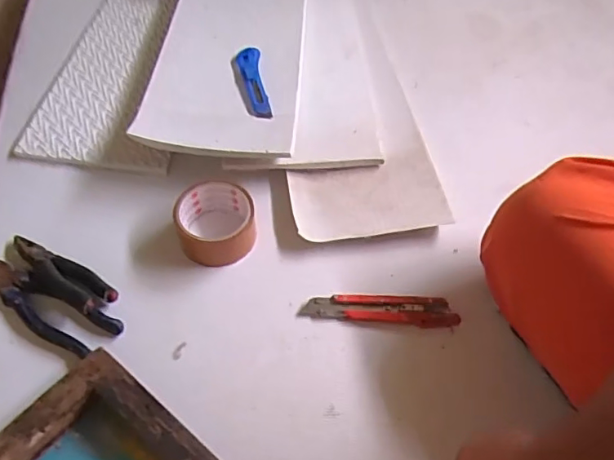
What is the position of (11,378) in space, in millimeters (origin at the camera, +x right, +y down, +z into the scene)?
(-290, 146, 521)

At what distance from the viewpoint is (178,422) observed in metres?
0.47

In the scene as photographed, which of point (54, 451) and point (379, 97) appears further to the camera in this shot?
point (379, 97)

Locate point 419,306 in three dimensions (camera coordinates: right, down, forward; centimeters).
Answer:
(11.9, 8.1, 56.5)

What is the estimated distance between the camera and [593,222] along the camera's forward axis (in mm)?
451

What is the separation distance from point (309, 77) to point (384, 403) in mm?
429

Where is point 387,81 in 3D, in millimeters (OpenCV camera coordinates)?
(114, -211, 759)

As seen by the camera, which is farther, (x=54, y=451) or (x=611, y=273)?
(x=54, y=451)

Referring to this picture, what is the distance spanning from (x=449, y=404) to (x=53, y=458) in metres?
0.37

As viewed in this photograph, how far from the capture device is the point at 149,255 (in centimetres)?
59.1

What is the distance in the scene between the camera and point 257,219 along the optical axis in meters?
0.62

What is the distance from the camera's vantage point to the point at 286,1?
2.637 feet

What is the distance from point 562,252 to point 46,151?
1.922 feet

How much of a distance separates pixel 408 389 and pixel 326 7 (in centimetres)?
56.7

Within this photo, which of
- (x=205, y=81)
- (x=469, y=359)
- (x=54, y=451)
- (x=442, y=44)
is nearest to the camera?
(x=54, y=451)

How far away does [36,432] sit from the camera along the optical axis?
46.0cm

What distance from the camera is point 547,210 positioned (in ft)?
1.55

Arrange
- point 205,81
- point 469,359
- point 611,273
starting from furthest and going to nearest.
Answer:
point 205,81 → point 469,359 → point 611,273

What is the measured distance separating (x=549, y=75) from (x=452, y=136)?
19.8 centimetres

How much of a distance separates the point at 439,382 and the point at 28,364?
409 mm

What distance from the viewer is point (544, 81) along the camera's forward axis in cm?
77.4

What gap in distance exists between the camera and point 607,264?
1.427ft

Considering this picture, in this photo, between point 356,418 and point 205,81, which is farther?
point 205,81
